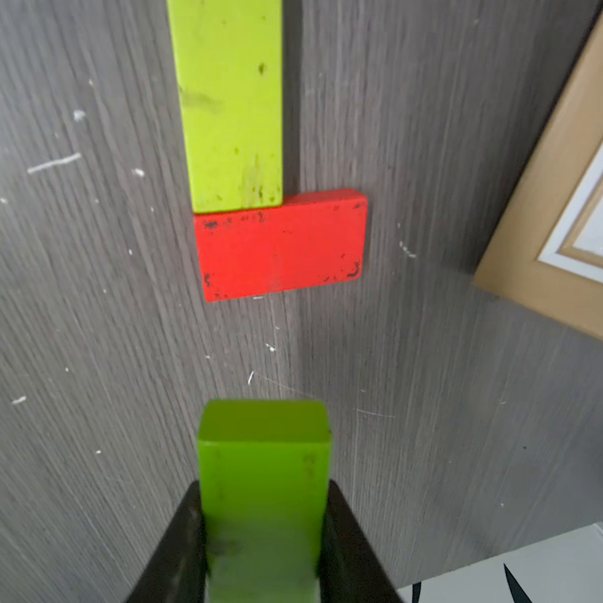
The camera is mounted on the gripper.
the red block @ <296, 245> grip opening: 0.029m
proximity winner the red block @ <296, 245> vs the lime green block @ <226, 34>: the lime green block
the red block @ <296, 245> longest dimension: 0.060m
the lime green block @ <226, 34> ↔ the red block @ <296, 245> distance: 0.061m
